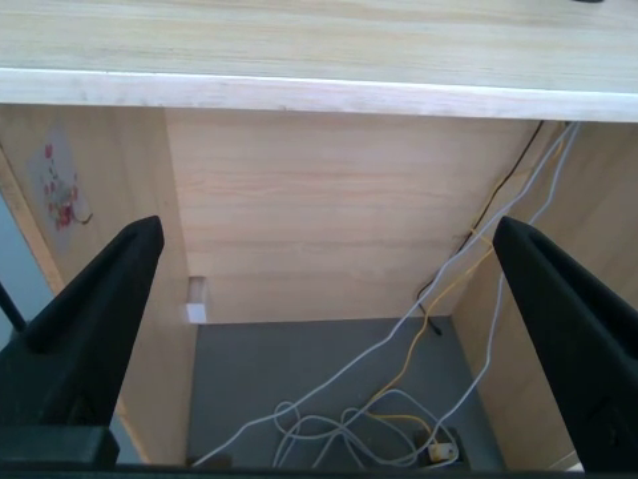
### What's the camera's distance to point (352,276)? Answer in a sentence.
The camera depth at point (352,276) is 109.5 centimetres.

### From this vantage point, how far off is point (608,228)? Answer in a sentence.
In this image, the depth of point (608,228) is roughly 76.1 centimetres.

### what depth is point (441,236) at
Answer in a sentence.
The distance between the camera and point (441,236) comes out to 103.7 centimetres.

### How far does point (263,68) lie from the point of view of this shot? Answer in a sentence.
The camera sees point (263,68) at a depth of 24.0 centimetres.

### Please tell me the depth of point (352,391) as seen from the camera. Answer in a sentence.
Point (352,391) sits 108.7 centimetres from the camera.

